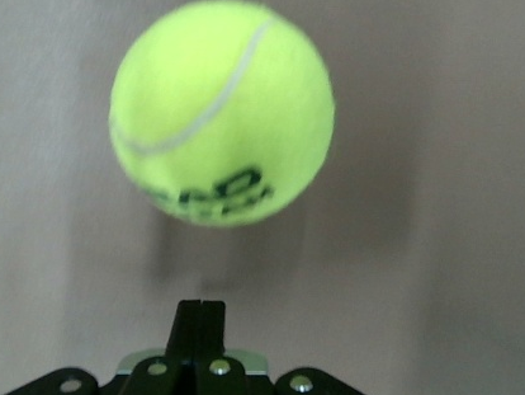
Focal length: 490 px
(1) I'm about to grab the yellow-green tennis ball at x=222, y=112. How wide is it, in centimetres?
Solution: 6.2
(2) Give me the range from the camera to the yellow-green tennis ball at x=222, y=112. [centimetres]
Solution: 12.1
